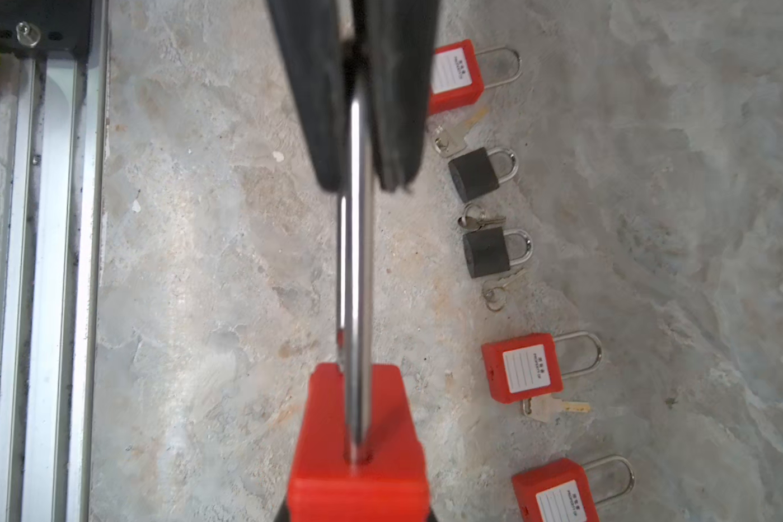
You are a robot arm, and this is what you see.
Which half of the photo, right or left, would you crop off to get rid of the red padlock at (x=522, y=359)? Right.
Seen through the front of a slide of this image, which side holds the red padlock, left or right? Right.
